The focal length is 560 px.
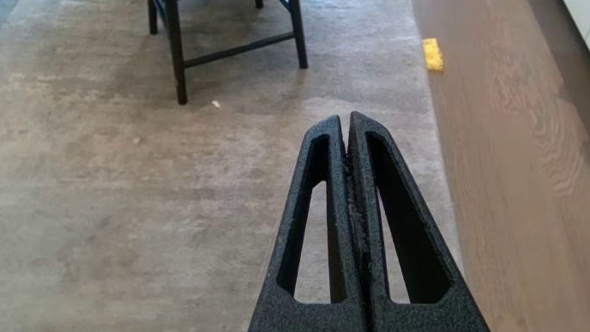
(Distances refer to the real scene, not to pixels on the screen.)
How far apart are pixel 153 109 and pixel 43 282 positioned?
0.587 m

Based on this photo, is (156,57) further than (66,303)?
Yes

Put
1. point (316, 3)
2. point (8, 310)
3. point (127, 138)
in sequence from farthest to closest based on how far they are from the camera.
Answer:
point (316, 3)
point (127, 138)
point (8, 310)

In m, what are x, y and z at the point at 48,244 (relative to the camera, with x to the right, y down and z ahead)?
(-0.587, 0.188, 1.327)

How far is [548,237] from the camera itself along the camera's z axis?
1.328 meters

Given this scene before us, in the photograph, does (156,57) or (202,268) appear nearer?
(202,268)

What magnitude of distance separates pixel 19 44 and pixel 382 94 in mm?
1203

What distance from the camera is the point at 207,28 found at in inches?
73.91

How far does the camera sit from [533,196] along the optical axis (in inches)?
55.55

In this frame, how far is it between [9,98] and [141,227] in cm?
67.6

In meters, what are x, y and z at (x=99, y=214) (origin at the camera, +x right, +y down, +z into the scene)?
(-0.484, 0.121, 1.386)

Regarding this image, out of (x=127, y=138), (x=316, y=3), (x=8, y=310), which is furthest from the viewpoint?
(x=316, y=3)

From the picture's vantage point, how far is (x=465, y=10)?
76.82 inches

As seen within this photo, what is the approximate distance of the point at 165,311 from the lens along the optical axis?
47.86 inches

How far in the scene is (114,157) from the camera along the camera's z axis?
4.953 feet

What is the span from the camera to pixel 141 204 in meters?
1.404

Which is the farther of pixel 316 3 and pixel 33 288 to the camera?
pixel 316 3

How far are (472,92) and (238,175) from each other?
751mm

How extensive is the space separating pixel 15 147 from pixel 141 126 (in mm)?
343

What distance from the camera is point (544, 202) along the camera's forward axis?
1398 mm

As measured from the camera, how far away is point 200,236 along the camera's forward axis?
134.1 cm

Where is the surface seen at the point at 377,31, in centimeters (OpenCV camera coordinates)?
(27.7, -45.2, 186.8)

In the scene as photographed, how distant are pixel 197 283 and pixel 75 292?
27.3 cm
